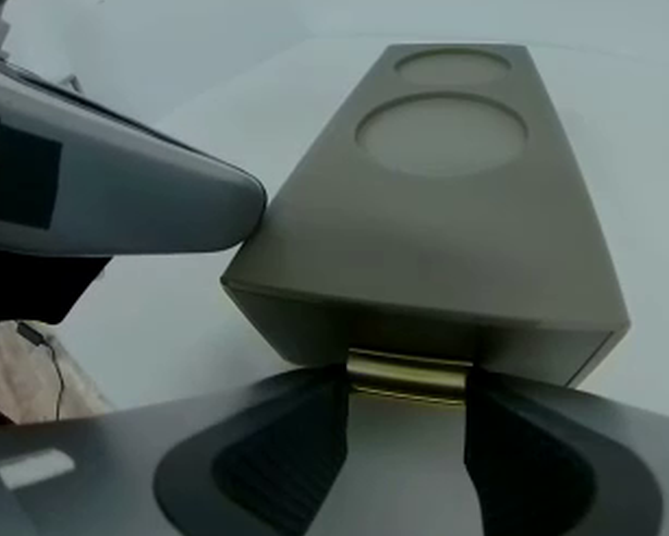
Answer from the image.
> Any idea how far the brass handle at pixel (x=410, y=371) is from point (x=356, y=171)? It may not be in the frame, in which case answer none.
7.9 centimetres
